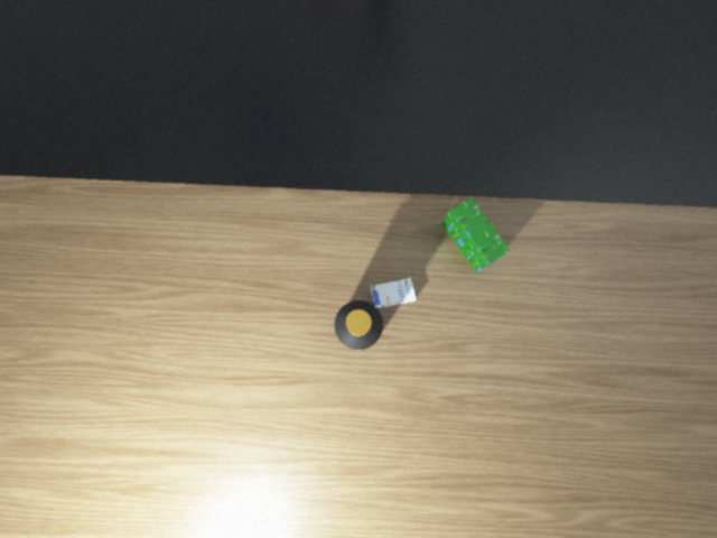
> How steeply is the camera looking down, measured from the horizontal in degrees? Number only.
78
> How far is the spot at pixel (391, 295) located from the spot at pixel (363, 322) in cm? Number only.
13.0
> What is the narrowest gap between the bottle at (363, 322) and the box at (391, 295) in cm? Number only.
0.7
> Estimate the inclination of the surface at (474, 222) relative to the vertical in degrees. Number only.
90
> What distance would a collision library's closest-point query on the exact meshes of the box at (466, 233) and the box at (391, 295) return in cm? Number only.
9.4
